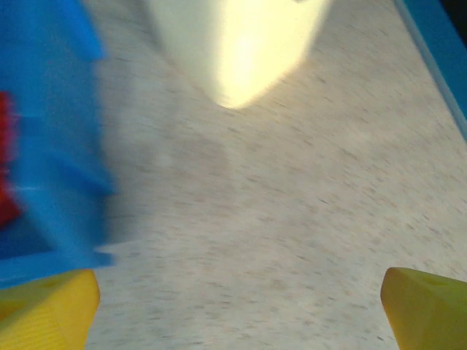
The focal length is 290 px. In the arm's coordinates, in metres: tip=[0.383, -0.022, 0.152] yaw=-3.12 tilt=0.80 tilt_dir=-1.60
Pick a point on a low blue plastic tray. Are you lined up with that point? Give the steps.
Low blue plastic tray: at (51, 47)
Spot straight below the gripper: (229, 280)
Offset right in the picture ~ -0.110 m
Offset up in the picture ~ 0.134 m
Picture right, in the arm's axes = (cos(yaw), sin(yaw)) = (cos(-3.12), sin(-3.12)) = (-1.000, -0.022)
Picture up, in the arm's axes = (-sin(yaw), cos(yaw)) = (0.022, -1.000)
Move = offset right * picture right + offset up * picture up = -0.110 * (-1.000, -0.022) + 0.134 * (0.022, -1.000) = (0.113, -0.132) m
Goal = tip + move = (0.383, -0.022) + (0.113, -0.132) = (0.496, -0.154) m
Length of the move = sqrt(0.113**2 + (-0.132)**2) = 0.174 m
Lined up (within 0.02 m)? 0.174 >= 0.02, so no
